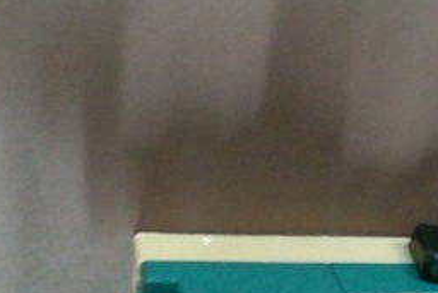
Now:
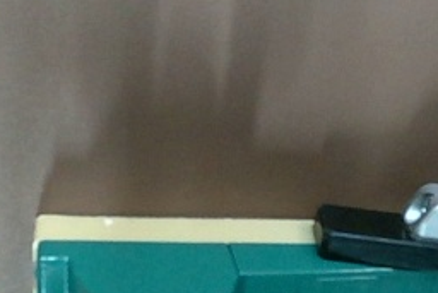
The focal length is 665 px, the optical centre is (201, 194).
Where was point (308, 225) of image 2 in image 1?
[405, 243]
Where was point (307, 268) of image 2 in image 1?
[411, 290]
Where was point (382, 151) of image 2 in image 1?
out of view
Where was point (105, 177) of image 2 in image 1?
[197, 192]
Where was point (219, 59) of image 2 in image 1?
[320, 73]
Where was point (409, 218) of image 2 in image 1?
out of view
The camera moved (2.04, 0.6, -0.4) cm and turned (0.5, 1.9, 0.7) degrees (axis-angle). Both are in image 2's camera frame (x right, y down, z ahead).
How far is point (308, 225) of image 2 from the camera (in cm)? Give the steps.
Same point in image 1: (405, 243)
Lens distortion: small
Corrected for the turn = (405, 243) rotated by (-0.5, -1.9, -0.7) degrees = (382, 246)
Disparity in x = 382 - 308 = 74 px
Pixels from centre = 382 - 201 = 181 px
Depth = (focal length · move right - pixels from centre · move ahead) / disparity = (665 · 2.04 - 181 · (-0.4)) / 74 = (1356.6 - (-72.4)) / 74 = 1429 / 74 = 19.3 cm
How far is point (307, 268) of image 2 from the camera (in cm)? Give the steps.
Same point in image 1: (411, 290)
Lens distortion: small
Corrected for the turn = (411, 290) rotated by (-0.5, -1.9, -0.7) degrees = (388, 293)
Disparity in x = 388 - 307 = 81 px
Pixels from centre = 388 - 201 = 187 px
Depth = (focal length · move right - pixels from centre · move ahead) / disparity = (665 · 2.04 - 187 · (-0.4)) / 81 = (1356.6 - (-74.8)) / 81 = 1431.4 / 81 = 17.7 cm
